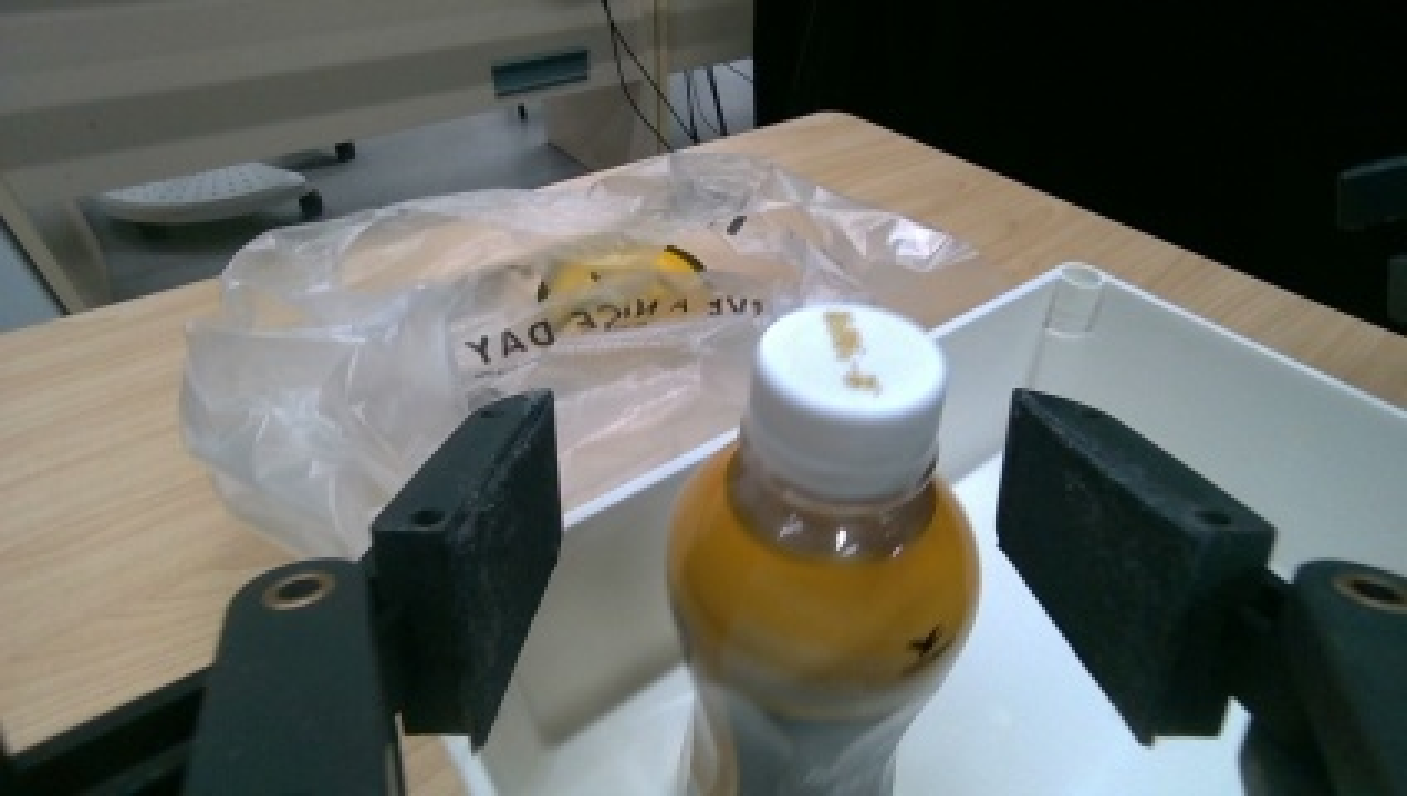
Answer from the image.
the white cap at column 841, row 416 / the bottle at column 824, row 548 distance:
0.025 m
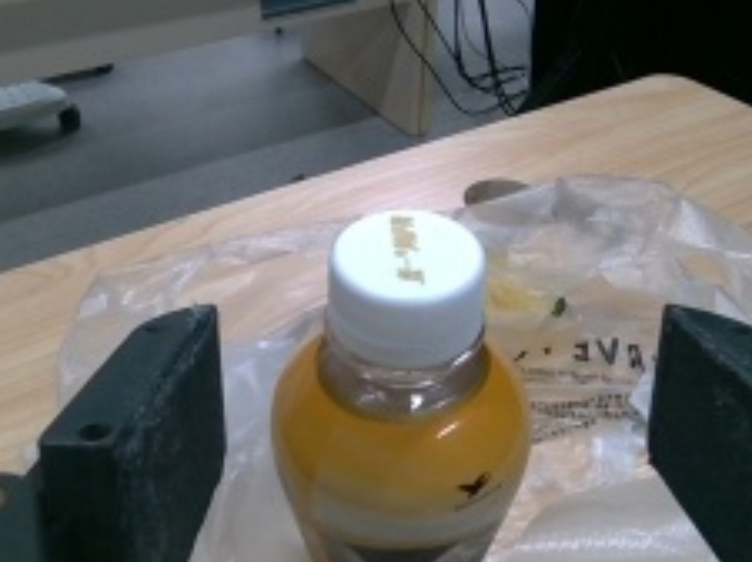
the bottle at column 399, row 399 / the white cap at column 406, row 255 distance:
0.028 m
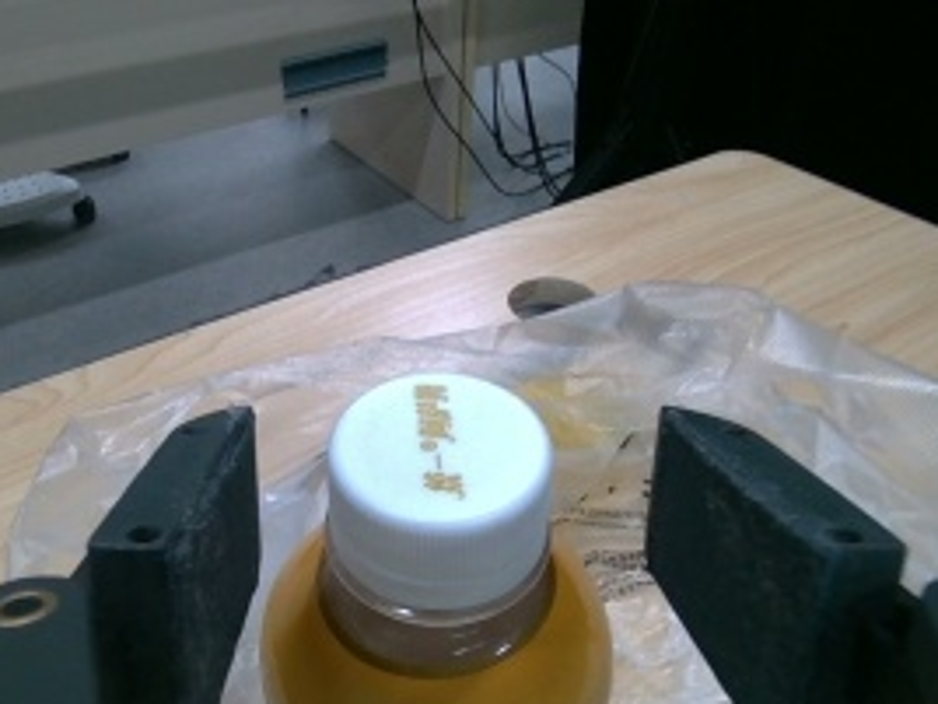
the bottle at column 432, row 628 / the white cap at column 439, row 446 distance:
0.024 m
